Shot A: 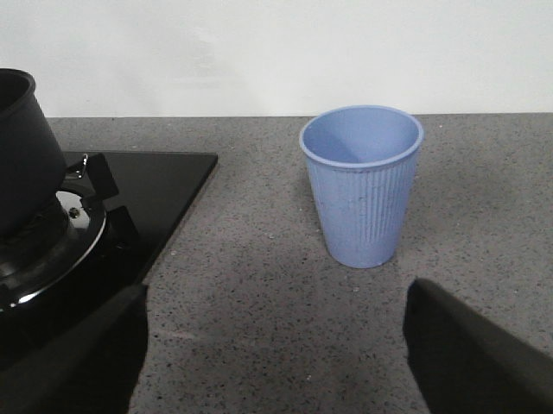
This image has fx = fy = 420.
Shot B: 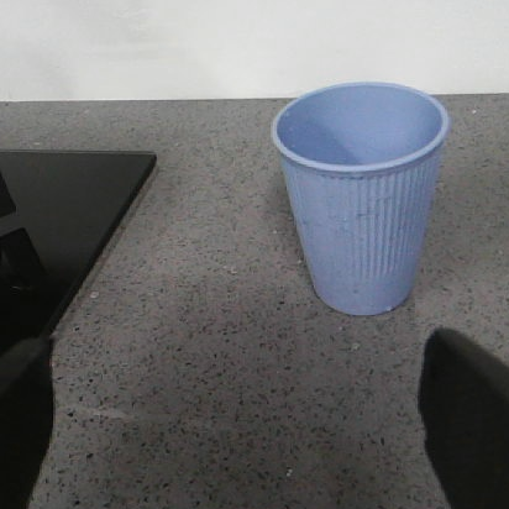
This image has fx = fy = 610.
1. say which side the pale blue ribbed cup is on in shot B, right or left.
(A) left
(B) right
B
